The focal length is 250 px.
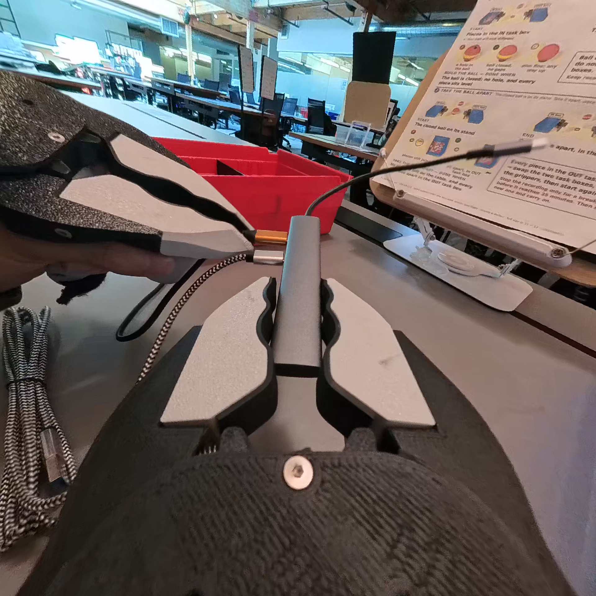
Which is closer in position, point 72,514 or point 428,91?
point 72,514

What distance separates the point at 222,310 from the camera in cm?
10.2

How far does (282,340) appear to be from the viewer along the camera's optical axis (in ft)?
0.33

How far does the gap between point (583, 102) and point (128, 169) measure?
452 mm

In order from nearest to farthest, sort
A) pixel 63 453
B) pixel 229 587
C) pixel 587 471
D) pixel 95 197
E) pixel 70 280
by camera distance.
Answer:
pixel 229 587, pixel 95 197, pixel 63 453, pixel 70 280, pixel 587 471

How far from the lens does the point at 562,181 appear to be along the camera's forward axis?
0.28 meters

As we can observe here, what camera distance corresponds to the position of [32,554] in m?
0.11

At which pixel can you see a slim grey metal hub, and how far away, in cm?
(300, 300), 11.9 cm

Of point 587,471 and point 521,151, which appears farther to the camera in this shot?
point 521,151

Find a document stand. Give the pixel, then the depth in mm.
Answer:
[458, 274], 422 mm

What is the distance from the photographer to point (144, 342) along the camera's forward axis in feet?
0.69

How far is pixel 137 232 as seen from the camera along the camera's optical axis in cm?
11.7

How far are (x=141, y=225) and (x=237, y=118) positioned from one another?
5.72 metres

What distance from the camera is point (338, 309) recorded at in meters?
0.10

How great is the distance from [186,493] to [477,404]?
25.4 centimetres

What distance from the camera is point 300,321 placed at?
0.11 m

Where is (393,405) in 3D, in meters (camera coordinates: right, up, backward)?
(0.026, -0.029, -0.067)

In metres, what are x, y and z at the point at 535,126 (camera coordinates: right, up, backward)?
(0.280, 0.202, -0.295)
